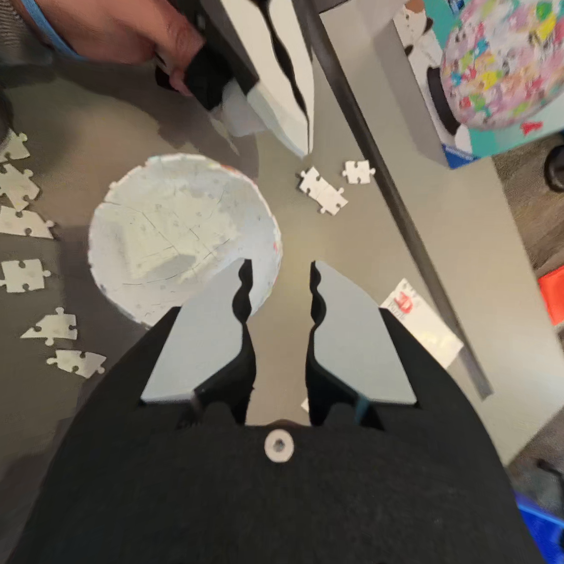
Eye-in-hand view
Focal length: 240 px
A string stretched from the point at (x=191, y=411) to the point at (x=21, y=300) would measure 10.2 inches.
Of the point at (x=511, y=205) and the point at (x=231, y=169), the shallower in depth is the point at (x=231, y=169).
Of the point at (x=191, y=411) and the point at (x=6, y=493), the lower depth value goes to the point at (x=191, y=411).
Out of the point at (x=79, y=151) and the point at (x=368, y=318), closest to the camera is the point at (x=368, y=318).
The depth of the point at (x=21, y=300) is 8.3 inches.
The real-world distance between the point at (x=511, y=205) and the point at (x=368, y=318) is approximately 65.7 inches.
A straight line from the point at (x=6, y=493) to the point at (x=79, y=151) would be 12.8 inches long.
